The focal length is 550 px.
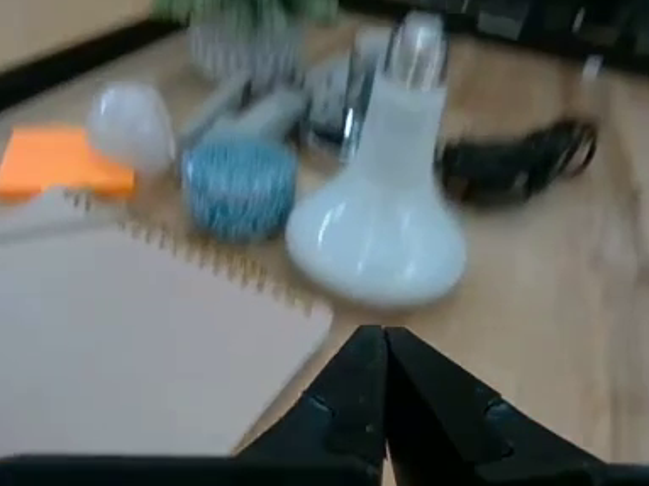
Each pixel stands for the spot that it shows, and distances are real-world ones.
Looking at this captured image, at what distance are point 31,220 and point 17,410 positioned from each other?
11.8 cm

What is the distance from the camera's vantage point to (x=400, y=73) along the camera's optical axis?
228 mm

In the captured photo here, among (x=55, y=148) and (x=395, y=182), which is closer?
(x=395, y=182)

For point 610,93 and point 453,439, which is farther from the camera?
point 610,93

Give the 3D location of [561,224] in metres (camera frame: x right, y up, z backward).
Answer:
(0.151, 0.012, -0.352)

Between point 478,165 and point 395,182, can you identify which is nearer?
point 395,182

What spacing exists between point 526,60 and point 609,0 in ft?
0.427

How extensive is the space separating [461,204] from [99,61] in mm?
326

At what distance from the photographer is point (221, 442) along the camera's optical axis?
0.190m

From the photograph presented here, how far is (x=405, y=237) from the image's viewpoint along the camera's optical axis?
252 millimetres

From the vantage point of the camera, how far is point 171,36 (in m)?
0.550

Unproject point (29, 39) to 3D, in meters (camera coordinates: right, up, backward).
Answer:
(-0.279, 0.192, -0.516)

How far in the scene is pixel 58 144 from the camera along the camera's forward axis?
0.344 meters

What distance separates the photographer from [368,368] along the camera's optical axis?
0.084 m

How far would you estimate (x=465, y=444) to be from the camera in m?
0.061

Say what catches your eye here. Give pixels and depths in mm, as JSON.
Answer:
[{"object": "blue tape roll", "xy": [238, 183], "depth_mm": 277}, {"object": "small frosted white lightbulb", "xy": [129, 119], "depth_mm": 309}]

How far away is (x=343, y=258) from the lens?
0.833 ft

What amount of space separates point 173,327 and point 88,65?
32.0cm
